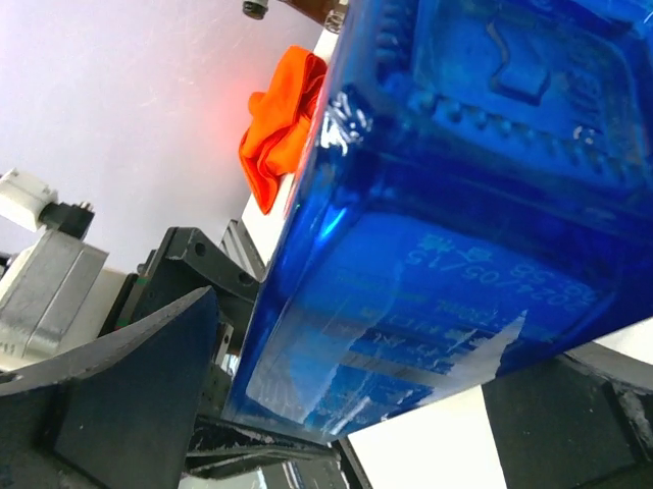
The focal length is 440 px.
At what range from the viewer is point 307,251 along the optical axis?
0.213ft

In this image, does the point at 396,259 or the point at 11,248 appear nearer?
the point at 396,259

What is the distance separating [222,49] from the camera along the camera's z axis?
2.393 ft

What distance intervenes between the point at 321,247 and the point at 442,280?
0.02m

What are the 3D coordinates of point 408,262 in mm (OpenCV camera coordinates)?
(12, 3, 62)

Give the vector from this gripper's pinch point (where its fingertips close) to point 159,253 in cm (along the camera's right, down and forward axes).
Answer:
(-8.9, -1.3, 7.8)

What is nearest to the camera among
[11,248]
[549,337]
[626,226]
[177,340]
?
[626,226]

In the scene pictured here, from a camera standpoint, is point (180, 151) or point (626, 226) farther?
point (180, 151)

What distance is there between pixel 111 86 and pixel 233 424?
2.150 ft

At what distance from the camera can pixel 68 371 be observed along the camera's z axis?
80 mm

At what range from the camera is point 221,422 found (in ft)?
0.70

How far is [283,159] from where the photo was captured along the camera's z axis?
2.054 ft

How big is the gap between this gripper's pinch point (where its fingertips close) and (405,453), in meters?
0.24

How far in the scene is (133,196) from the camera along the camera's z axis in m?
0.78

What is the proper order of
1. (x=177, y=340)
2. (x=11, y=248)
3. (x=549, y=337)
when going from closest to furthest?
(x=549, y=337)
(x=177, y=340)
(x=11, y=248)

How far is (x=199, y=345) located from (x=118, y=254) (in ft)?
2.52

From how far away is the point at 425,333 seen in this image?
8.2 cm

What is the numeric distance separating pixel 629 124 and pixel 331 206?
0.131ft

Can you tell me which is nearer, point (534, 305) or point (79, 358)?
point (534, 305)

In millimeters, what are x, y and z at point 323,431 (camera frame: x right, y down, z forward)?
(-1, 79, 186)

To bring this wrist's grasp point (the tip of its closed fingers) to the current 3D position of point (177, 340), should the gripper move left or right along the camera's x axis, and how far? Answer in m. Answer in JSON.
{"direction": "left", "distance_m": 0.043}

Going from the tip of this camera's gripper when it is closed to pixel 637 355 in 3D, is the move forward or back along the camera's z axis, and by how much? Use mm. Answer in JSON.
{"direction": "forward", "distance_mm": 66}

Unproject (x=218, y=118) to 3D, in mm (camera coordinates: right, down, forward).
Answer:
(-186, -219, 776)

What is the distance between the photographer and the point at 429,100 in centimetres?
4.8

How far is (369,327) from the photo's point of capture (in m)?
0.08

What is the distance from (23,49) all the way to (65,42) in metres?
0.06
